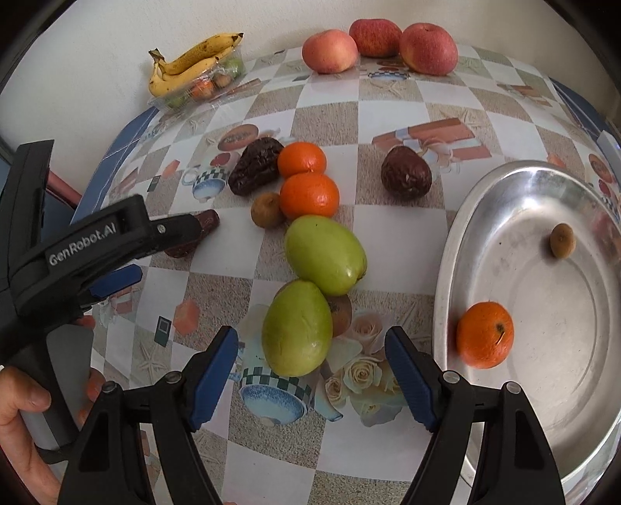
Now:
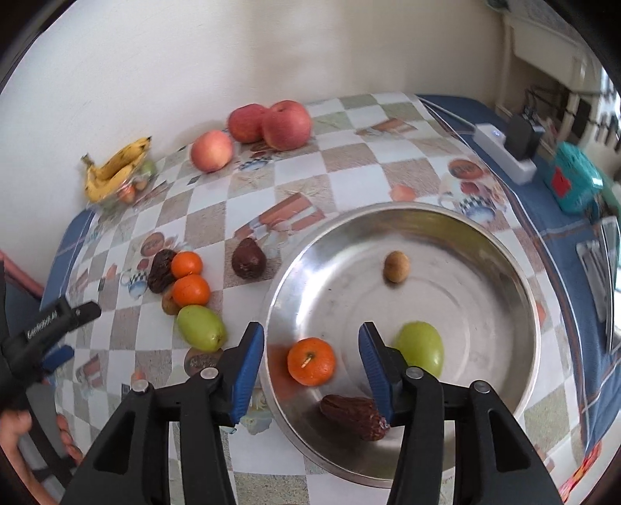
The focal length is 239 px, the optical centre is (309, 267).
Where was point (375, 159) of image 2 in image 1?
[529, 117]
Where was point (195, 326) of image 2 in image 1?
[327, 249]
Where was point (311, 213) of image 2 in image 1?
[475, 146]
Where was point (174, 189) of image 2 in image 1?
[273, 85]
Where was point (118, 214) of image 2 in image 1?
[188, 111]
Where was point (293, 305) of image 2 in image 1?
[470, 250]
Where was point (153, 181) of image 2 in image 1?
[239, 79]
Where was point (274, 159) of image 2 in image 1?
[414, 78]
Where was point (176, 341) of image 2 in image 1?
[262, 268]
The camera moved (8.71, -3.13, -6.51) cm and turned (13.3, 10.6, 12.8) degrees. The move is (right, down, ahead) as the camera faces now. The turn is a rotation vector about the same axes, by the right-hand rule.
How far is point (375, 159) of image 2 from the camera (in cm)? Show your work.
In image 1: (529, 117)
Lens distortion: too large to triangulate
Depth by eye ≈ 27.7 cm
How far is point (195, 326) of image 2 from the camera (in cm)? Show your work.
In image 1: (327, 249)
Lens distortion: too large to triangulate
Depth by eye ≈ 18.8 cm
